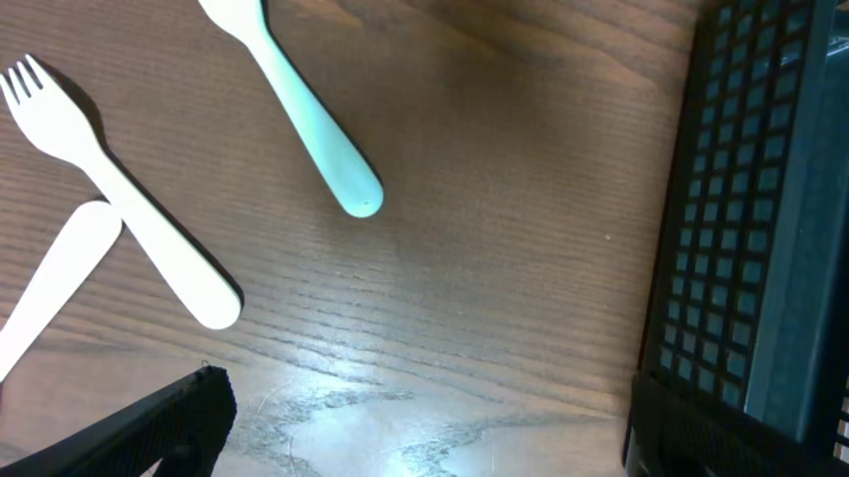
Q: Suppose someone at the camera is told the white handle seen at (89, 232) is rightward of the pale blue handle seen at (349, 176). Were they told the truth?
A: No.
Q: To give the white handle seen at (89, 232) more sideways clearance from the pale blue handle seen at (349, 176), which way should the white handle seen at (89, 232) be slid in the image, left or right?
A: Left.
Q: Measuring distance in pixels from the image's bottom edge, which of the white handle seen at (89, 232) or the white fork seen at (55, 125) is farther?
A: The white fork.
